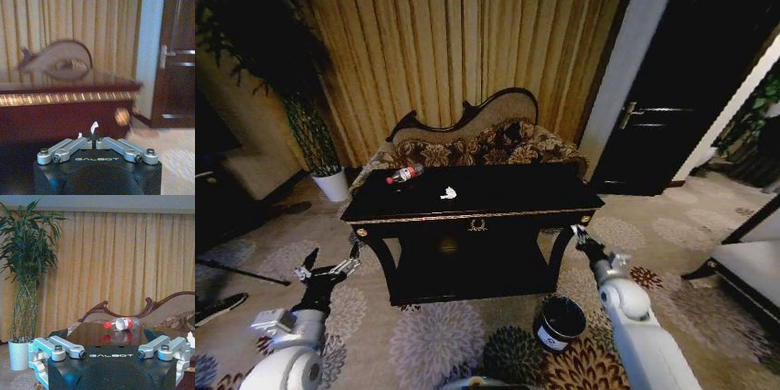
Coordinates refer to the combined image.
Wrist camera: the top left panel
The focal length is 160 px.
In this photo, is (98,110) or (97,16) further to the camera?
(97,16)

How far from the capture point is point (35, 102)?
15.23 inches

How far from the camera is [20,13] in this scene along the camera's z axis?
2016mm

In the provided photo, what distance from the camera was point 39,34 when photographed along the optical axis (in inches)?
83.57

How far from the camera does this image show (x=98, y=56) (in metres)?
2.43

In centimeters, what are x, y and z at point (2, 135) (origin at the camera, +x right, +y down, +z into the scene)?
(-24.4, 9.9, 38.8)

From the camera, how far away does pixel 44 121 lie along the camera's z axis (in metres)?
0.40

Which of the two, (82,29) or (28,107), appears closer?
(28,107)

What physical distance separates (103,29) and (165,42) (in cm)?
99.1

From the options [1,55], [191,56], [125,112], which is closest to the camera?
[125,112]

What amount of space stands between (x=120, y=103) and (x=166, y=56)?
152.6 cm

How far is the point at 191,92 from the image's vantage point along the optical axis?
1.89m

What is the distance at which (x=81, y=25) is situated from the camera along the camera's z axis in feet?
7.45

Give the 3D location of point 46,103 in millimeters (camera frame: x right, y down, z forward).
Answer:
(-129, 16, 393)

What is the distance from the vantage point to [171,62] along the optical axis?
1779 mm

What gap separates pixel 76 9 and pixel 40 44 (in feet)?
2.32

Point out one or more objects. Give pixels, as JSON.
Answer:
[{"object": "small white scrap", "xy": [94, 126]}]

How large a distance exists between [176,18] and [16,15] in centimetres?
192.3
